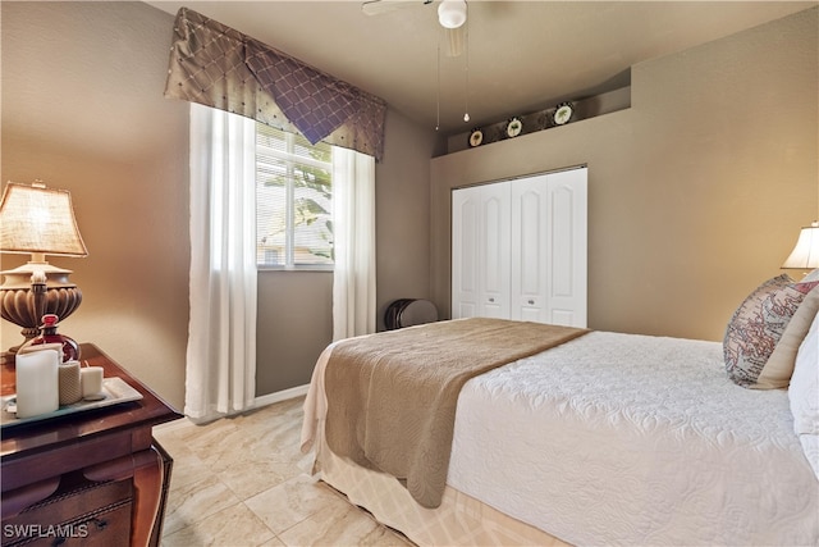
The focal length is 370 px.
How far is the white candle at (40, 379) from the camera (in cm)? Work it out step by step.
Edge pixels: (37, 350), (37, 416)
Physical size ≈ 16.2 cm
Apparent size = 416 - 350 = 66 px
Distance from the camera = focal length · physical size / apparent size = 370 · 16.2 / 66 = 90.8 cm
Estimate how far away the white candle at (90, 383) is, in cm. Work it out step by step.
Edge pixels: (92, 366), (92, 400)
Physical size ≈ 9.6 cm
Apparent size = 400 - 366 = 34 px
Distance from the camera = focal length · physical size / apparent size = 370 · 9.6 / 34 = 104.5 cm
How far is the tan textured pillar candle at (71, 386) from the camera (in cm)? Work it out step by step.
Edge pixels: (68, 361), (70, 405)
Physical size ≈ 11.9 cm
Apparent size = √((70 - 68)² + (405 - 361)²) = 44 px
Distance from the camera = focal length · physical size / apparent size = 370 · 11.9 / 44 = 100.1 cm
